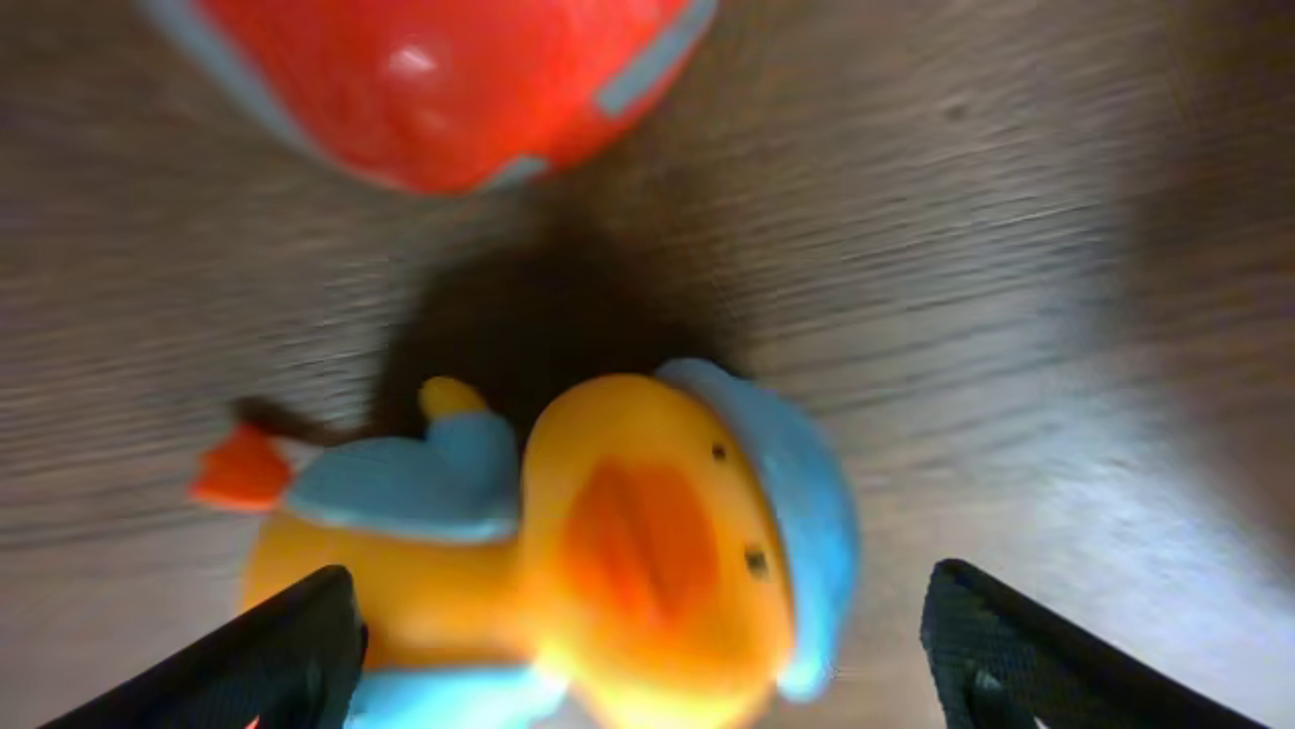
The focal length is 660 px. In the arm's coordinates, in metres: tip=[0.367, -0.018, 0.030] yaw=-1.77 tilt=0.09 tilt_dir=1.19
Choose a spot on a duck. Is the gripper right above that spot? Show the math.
Duck: pixel (618, 565)
Going straight down, the gripper lands at: (642, 598)
Offset right in the image ~ -0.004 m
Offset up in the image ~ 0.013 m
Image right, in the arm's axes = (cos(yaw), sin(yaw)) = (cos(-1.77), sin(-1.77)) = (-0.198, -0.980)
Image up, in the arm's axes = (-sin(yaw), cos(yaw)) = (0.980, -0.198)
Move = offset right * image right + offset up * image up = -0.004 * (-0.198, -0.980) + 0.013 * (0.980, -0.198) = (0.014, 0.001) m
New position = tip + move = (0.367, -0.018) + (0.014, 0.001) = (0.381, -0.017) m
Length of the move = sqrt(0.014**2 + 0.001**2) = 0.014 m
Lined up (within 0.02 m)? 0.014 < 0.02, so yes
